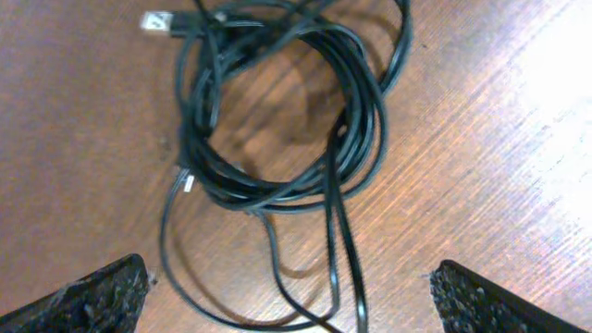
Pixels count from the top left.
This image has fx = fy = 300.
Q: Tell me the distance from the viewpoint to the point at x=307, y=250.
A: 17.3 centimeters
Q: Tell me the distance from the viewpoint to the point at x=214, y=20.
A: 15.1 centimeters
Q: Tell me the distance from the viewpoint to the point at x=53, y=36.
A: 17.7 centimeters
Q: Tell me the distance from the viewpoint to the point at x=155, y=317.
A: 19.2 centimeters
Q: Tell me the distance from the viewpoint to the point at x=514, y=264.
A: 15.9 centimeters
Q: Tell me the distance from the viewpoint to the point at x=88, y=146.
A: 18.3 centimeters
